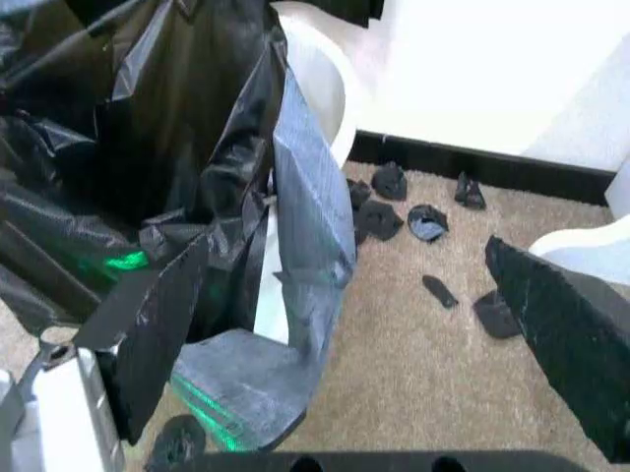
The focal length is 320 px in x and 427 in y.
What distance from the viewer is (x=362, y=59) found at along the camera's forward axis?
0.530m

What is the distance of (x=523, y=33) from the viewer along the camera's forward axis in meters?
0.454

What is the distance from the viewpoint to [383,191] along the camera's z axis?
584 millimetres

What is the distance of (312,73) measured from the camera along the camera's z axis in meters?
0.311

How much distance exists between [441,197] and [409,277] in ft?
0.520

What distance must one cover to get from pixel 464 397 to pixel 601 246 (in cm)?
27.2

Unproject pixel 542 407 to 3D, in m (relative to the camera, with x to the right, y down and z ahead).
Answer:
(0.286, 0.159, 0.389)

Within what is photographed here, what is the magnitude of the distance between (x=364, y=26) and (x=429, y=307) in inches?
12.43

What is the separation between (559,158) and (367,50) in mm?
360

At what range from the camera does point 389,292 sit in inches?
18.81

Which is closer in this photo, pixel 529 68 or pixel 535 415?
pixel 535 415

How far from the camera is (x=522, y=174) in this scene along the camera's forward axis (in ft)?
1.864

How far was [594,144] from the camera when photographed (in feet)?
1.686

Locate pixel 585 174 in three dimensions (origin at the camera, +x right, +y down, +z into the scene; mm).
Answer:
(474, -81, 544)

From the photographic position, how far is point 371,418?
0.387m

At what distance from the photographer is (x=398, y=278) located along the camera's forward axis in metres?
0.490

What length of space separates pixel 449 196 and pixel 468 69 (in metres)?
0.163

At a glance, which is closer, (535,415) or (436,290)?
(535,415)

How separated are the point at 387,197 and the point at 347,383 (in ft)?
0.899

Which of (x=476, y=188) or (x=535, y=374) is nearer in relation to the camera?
(x=535, y=374)

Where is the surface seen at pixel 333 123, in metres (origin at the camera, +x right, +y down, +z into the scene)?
(0.019, -0.076, 0.285)
